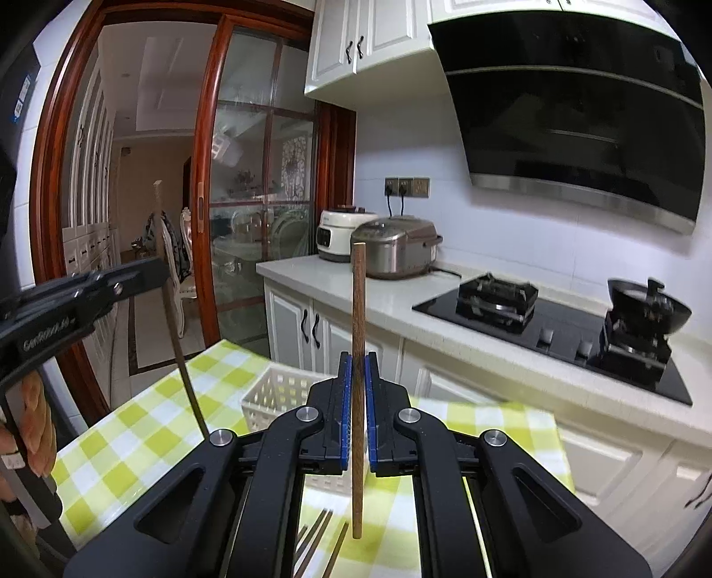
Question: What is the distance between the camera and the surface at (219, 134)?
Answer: 985 millimetres

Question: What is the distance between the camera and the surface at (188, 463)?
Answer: 53 millimetres

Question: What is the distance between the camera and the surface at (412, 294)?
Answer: 826 millimetres

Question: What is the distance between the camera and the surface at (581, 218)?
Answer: 710 millimetres

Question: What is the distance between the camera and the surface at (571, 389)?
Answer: 369 millimetres

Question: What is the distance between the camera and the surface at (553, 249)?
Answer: 819 millimetres

